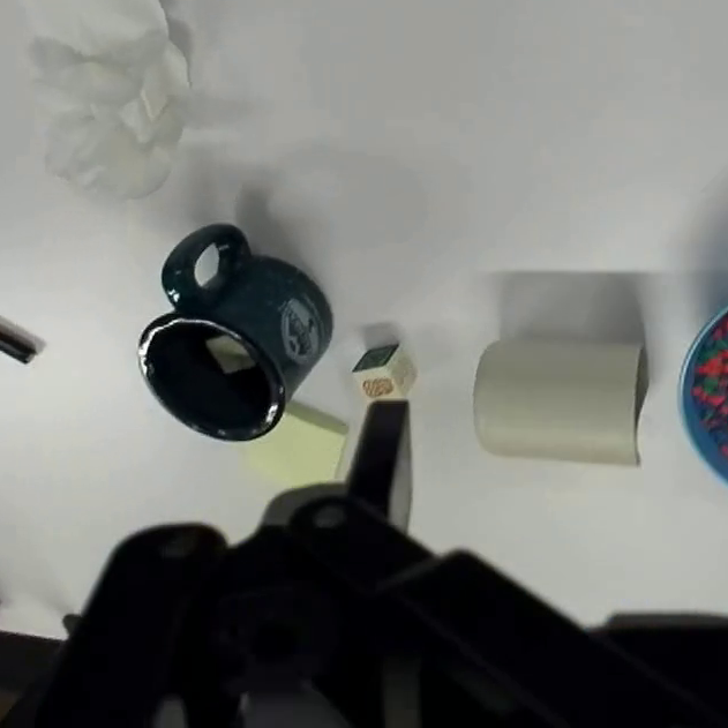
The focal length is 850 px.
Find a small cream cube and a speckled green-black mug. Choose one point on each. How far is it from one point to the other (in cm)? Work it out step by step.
Small cream cube: pixel (382, 372), depth ≈ 58.5 cm
Speckled green-black mug: pixel (214, 391), depth ≈ 58.3 cm
Difference in the image plane ≈ 11.7 cm
Depth difference = 58.5 − 58.3 = 0.2 cm
Total distance = √(difference in the image plane² + depth difference²) = √(11.7² + 0.2²) = 11.7 cm
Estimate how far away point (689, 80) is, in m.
0.464
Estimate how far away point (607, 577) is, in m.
0.690
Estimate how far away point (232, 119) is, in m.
0.555
